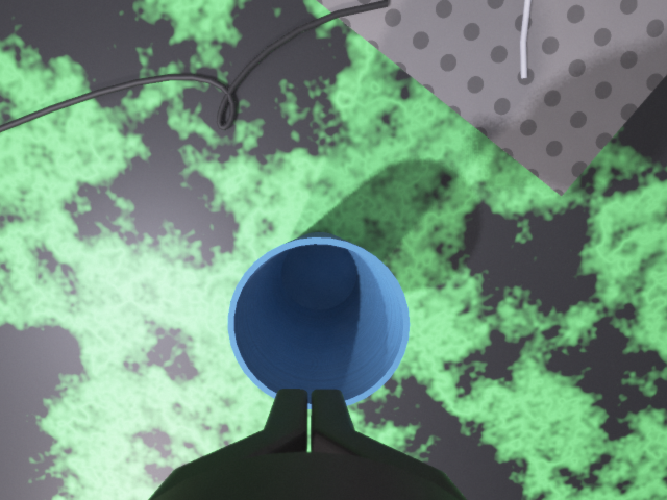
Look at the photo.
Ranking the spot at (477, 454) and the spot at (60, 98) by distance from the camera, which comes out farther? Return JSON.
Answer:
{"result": "spot at (477, 454)"}
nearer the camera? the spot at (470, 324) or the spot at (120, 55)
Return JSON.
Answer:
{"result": "spot at (120, 55)"}
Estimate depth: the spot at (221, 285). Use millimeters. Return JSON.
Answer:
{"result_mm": 295}
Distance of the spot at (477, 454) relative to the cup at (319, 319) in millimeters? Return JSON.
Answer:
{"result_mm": 176}
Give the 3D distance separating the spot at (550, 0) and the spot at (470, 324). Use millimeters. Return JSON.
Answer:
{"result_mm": 223}
